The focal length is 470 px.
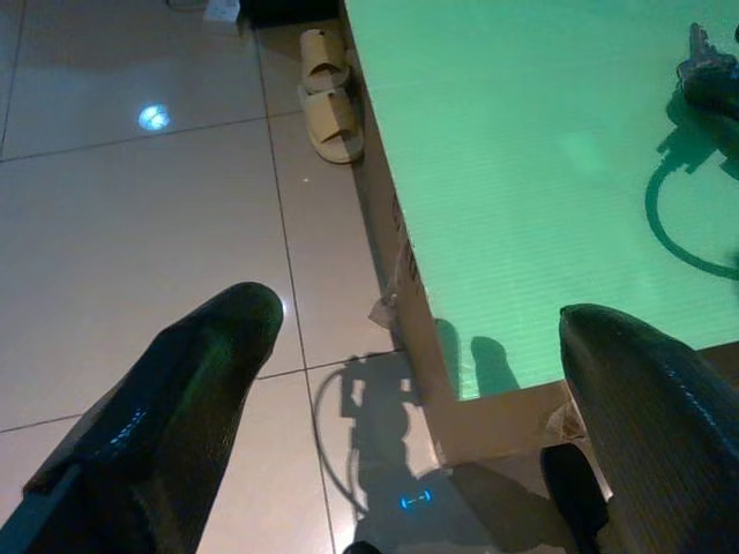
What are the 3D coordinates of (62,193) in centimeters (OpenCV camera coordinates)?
(-59.2, -16.1, 88.0)

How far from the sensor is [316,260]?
83.8 cm

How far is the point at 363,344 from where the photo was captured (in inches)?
30.83

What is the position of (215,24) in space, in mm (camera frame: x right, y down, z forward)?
(-361, -571, 1047)

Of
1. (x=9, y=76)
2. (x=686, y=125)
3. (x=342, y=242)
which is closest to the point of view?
(x=686, y=125)

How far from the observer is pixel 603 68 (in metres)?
0.271

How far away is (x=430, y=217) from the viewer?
0.722 ft

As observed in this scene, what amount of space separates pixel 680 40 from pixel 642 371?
1.000 ft

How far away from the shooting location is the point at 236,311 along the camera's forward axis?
0.088m

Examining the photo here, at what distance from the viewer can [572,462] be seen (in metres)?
0.682

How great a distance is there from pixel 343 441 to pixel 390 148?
583 mm

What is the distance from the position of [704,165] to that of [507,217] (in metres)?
0.114

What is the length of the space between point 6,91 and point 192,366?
123.2 cm

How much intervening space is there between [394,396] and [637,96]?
1.908 ft

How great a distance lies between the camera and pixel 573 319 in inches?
3.85

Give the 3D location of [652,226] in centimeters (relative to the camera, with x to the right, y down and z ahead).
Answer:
(13.3, -2.4, 22.3)

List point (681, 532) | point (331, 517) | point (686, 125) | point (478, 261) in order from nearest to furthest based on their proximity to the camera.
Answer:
point (681, 532), point (478, 261), point (686, 125), point (331, 517)

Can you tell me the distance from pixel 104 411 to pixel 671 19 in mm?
370

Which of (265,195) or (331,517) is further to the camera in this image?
(265,195)

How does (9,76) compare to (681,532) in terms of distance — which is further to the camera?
(9,76)

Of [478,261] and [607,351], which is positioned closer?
[607,351]

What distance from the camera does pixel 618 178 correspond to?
0.771 feet

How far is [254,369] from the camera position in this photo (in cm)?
9.2
